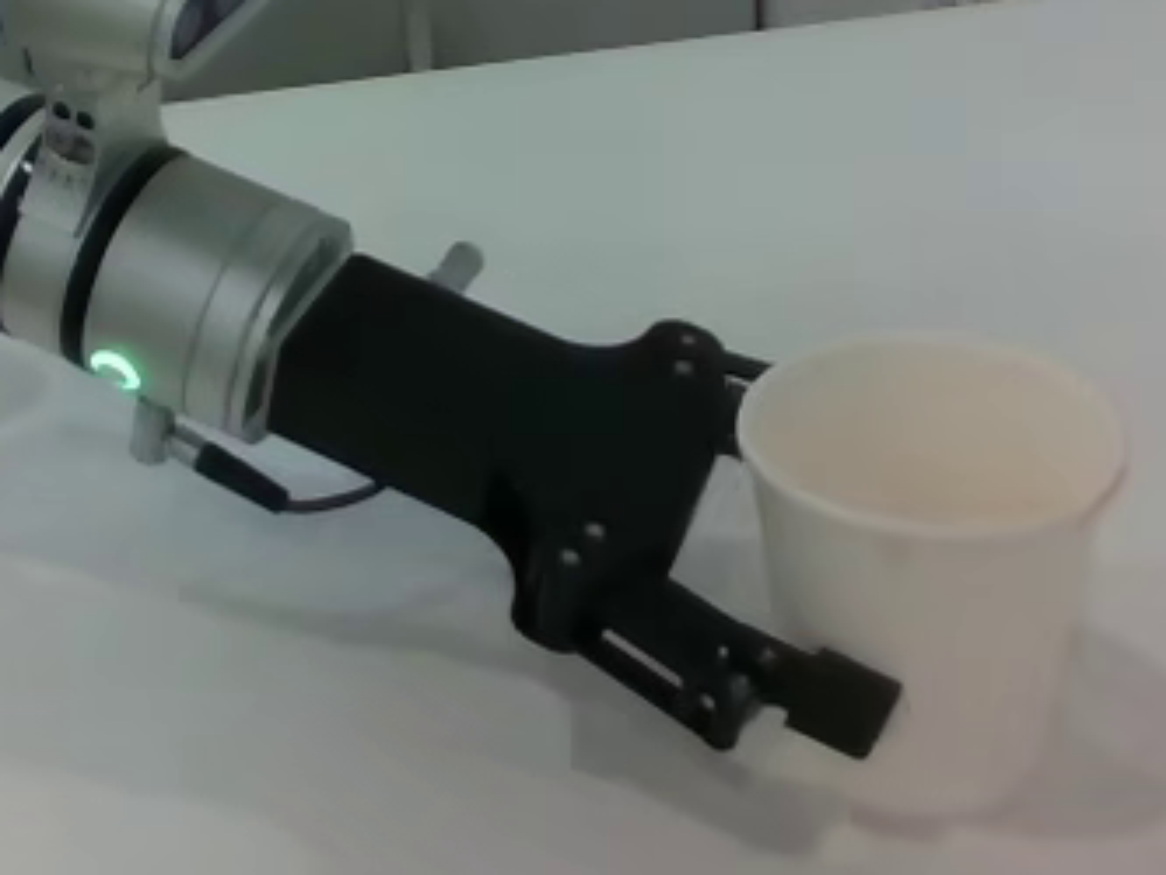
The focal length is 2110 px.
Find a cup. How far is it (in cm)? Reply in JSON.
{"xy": [936, 470], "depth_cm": 47.1}
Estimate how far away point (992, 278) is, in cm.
66.4
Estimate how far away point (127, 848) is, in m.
0.478
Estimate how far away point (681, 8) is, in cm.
227.0
